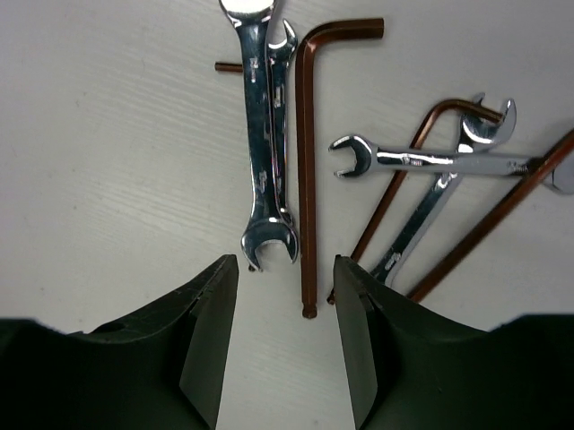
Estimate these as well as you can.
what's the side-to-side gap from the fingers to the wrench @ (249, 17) From here, 1.9 centimetres left.
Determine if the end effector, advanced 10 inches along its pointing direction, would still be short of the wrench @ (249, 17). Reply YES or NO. NO
